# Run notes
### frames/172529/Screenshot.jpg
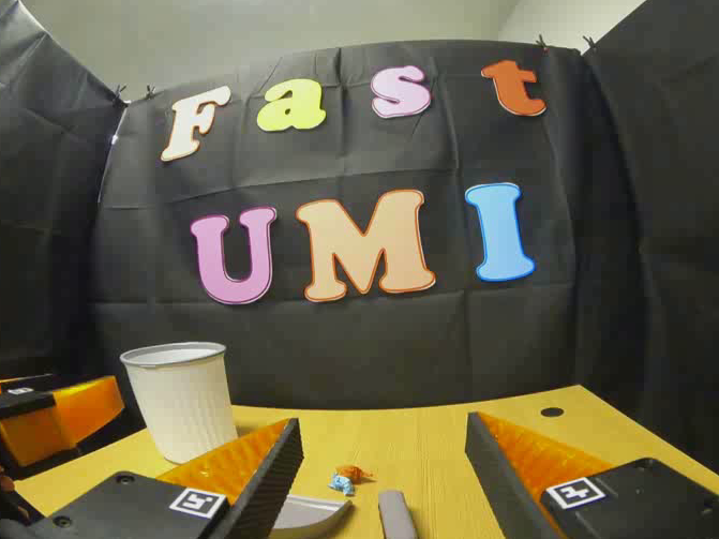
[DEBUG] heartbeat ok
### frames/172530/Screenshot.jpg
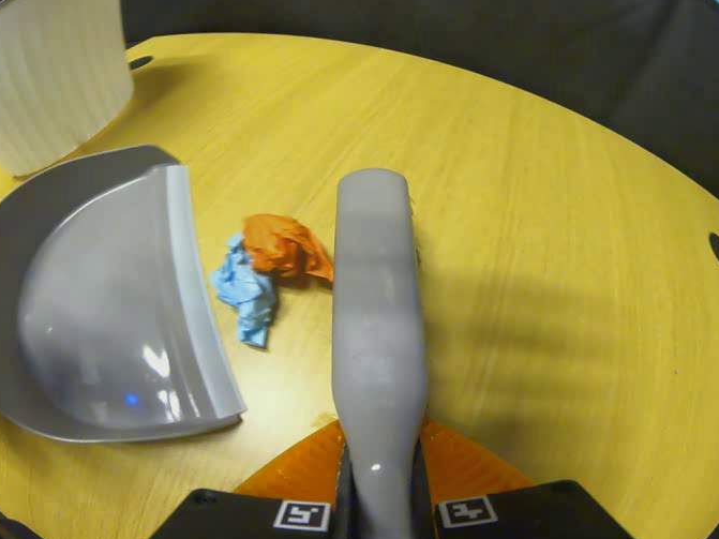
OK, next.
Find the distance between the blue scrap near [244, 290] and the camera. Depth: 16.5 cm.
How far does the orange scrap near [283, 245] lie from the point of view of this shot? About 16.4 cm from the camera.
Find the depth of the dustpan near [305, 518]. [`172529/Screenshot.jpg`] I'd estimate 36.8 cm.
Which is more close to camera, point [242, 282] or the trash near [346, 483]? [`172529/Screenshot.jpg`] The nearer one is the trash near [346, 483].
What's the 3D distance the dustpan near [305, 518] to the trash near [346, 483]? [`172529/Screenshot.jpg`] It comes to 12.7 cm.
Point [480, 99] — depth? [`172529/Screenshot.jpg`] Roughly 96.8 cm from the viewpoint.
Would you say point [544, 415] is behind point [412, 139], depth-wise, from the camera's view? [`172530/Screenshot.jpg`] no
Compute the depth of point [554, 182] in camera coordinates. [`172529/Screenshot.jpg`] About 92.3 cm.
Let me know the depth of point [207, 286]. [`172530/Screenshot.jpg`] Roughly 18.6 cm from the viewpoint.
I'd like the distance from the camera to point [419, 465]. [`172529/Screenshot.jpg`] It's 56.0 cm away.
